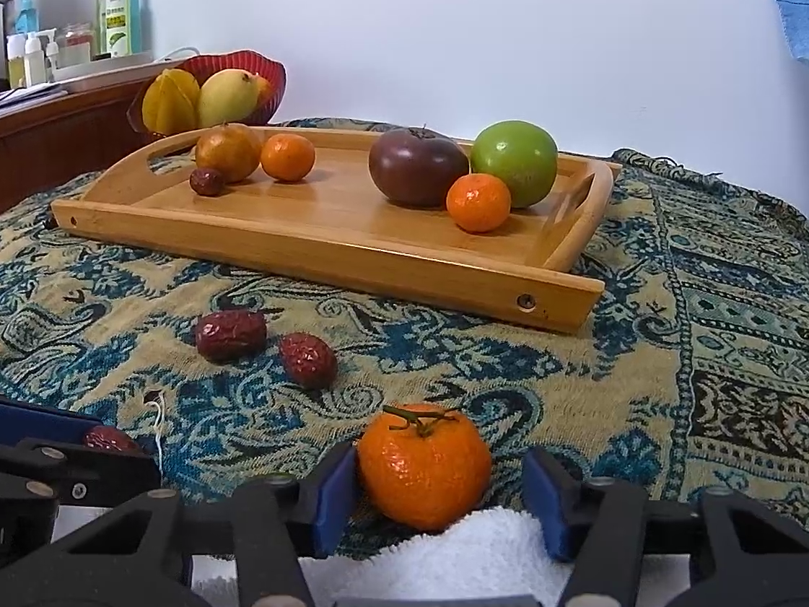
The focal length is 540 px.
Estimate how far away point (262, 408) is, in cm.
19.5
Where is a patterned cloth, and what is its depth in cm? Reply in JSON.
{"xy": [731, 355], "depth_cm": 23.0}
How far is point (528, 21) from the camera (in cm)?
64.4
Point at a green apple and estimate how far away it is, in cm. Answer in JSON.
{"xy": [514, 149], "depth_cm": 32.0}
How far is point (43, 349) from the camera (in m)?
0.223
